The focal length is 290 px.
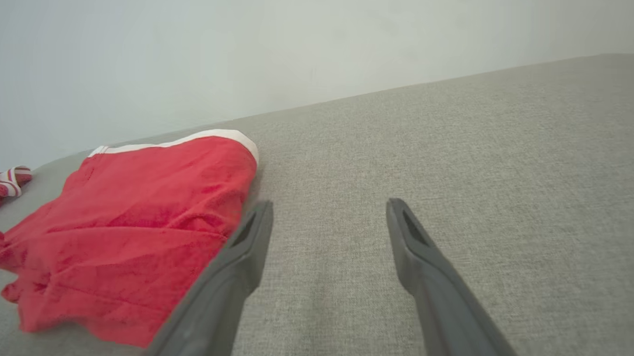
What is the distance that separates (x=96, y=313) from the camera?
0.146 meters

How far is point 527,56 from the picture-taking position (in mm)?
487

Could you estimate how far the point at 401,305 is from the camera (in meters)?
0.140

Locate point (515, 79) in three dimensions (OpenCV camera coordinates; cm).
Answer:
(22.8, -11.3, 31.5)

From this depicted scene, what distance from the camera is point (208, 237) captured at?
178mm

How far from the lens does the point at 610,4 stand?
42.5cm

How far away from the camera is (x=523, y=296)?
126 mm

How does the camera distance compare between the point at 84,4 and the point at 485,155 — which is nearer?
the point at 485,155

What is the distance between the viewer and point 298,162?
0.896 feet

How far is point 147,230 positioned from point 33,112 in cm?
79.6

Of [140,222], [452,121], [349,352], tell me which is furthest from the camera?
[452,121]

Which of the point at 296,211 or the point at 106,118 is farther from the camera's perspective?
the point at 106,118

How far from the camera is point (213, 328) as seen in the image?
0.209ft

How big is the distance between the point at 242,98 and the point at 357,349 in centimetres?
56.9

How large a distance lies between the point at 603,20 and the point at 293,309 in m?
0.661

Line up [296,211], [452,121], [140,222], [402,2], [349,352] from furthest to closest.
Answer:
[402,2] > [452,121] > [296,211] > [140,222] > [349,352]

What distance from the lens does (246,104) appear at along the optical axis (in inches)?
24.41

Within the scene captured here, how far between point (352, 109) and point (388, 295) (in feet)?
0.833

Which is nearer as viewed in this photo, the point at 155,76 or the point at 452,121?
the point at 452,121

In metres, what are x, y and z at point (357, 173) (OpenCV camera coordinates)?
(0.034, -0.004, 0.234)

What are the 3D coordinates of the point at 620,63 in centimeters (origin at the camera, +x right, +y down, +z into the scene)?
(35.8, -13.8, 30.5)

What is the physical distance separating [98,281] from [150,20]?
0.568m

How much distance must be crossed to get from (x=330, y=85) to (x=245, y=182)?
1.320 ft
